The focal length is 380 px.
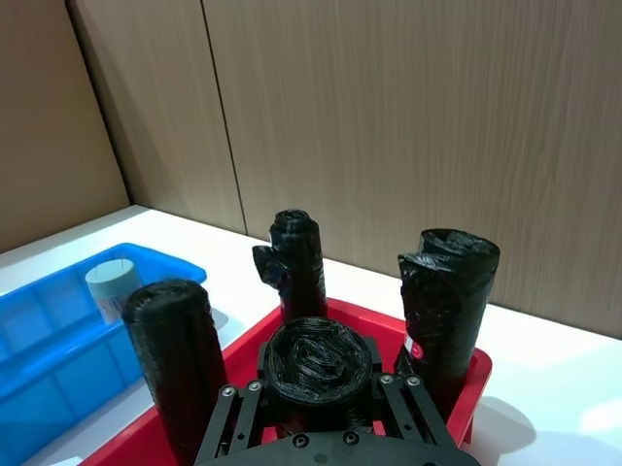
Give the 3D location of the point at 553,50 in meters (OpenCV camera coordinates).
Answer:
(0.200, -0.150, 0.311)

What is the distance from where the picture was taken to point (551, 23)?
304mm

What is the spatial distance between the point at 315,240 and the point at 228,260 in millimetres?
342

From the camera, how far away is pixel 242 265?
0.586m

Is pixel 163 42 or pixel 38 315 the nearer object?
pixel 38 315

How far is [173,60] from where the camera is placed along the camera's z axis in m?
0.620

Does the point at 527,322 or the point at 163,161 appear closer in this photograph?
the point at 527,322

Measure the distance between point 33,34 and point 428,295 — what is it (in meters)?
0.850

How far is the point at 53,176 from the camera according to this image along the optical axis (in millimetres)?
765

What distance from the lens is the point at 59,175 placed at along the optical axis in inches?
30.40

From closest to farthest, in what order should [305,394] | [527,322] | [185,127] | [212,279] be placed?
[305,394] < [527,322] < [212,279] < [185,127]

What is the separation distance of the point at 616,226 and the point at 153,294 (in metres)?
0.376

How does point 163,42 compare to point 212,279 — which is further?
point 163,42

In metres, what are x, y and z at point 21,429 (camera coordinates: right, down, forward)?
(-0.228, 0.156, 0.301)

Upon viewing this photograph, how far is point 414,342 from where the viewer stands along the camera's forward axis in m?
0.245

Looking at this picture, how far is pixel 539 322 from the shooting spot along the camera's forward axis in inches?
15.71

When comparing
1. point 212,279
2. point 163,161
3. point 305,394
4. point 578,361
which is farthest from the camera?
point 163,161

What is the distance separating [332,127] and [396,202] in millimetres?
122

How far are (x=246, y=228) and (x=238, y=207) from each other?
41 mm

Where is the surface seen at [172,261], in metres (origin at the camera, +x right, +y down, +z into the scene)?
(-0.162, 0.033, 0.452)

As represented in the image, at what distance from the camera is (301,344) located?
0.476 feet

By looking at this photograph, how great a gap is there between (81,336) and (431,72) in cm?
49.2

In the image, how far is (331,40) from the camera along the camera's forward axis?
43.2 centimetres
